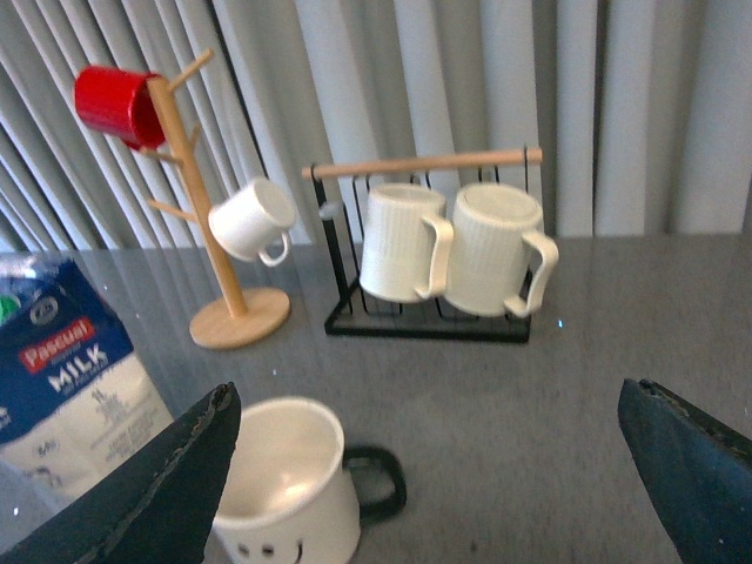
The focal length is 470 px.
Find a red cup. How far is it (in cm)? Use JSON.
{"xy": [118, 105], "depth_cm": 46.2}
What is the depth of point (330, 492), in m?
0.261
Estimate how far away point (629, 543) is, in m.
0.283
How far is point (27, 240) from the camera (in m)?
1.001
